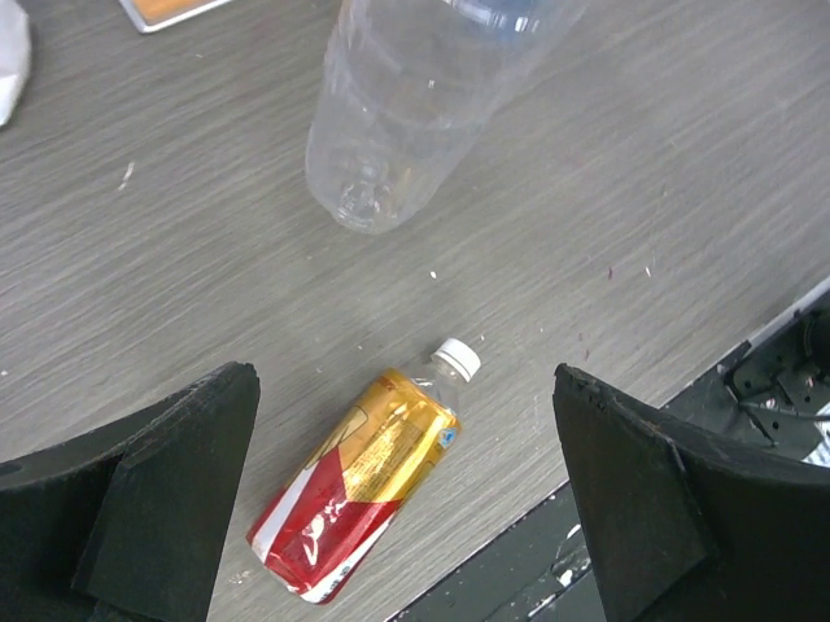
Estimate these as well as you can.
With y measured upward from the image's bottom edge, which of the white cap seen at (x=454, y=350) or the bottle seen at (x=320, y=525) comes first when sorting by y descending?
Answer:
The white cap.
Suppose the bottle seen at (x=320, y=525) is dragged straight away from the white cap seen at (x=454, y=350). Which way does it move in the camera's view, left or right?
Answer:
Left.
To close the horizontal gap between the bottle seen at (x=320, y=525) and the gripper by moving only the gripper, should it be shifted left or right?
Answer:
Left.
